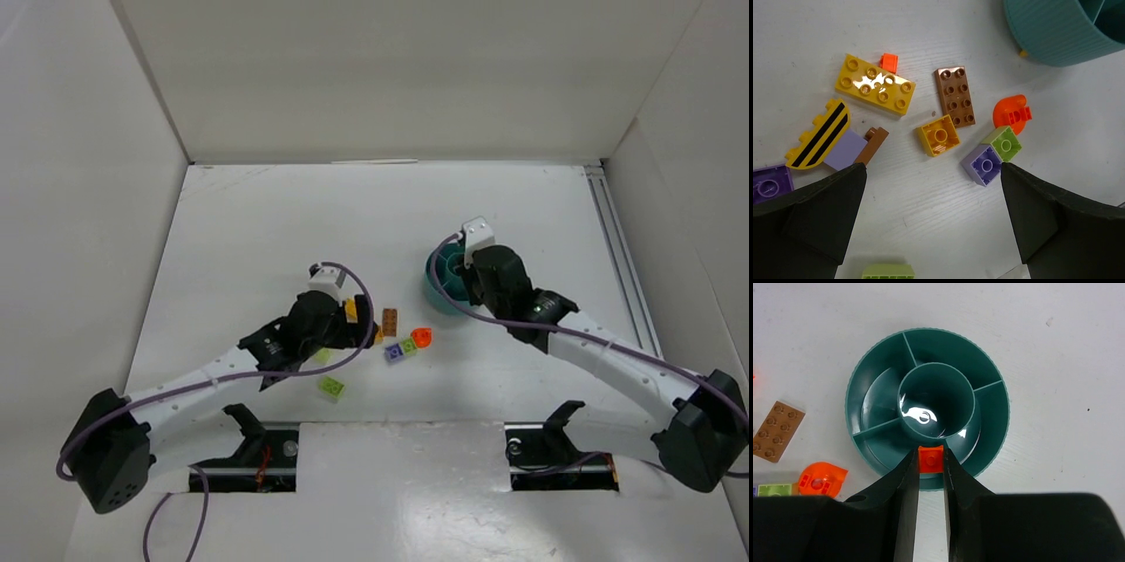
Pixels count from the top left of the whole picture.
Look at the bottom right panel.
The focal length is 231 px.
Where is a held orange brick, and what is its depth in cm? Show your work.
Pixel: (931, 461)
Endpoints: (930, 447), (930, 473)
Span in pixels = 473 − 447 = 26 px
Real span ≈ 1.6 cm
Distance from the camera = focal length × real span / span in pixels = 231 × 1.6 / 26 = 14.2 cm
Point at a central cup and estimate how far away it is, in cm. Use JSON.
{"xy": [944, 393], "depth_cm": 23.8}
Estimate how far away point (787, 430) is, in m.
0.26
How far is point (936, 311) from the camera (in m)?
0.32
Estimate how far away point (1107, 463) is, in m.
0.34
